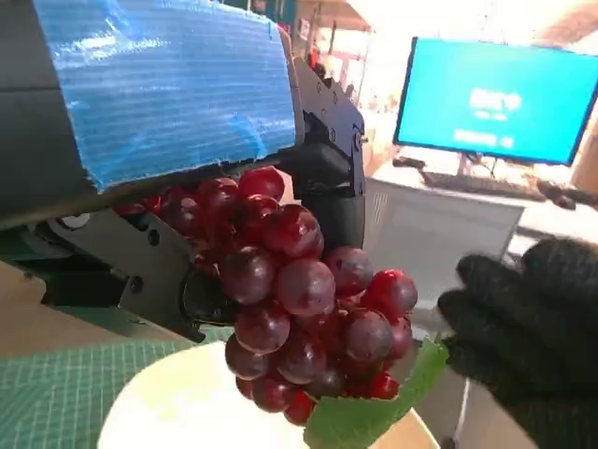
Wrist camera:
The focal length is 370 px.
Tell me how far into the scene the spot at (x=553, y=98) sits, measured from the camera. Answer in m. Roughly 1.101 meters.
Need the farther of the spot at (x=296, y=433) and the spot at (x=537, y=154) from the camera. The spot at (x=537, y=154), by depth.
The spot at (x=525, y=65) to the spot at (x=466, y=117), how far, in m? ~0.213 meters
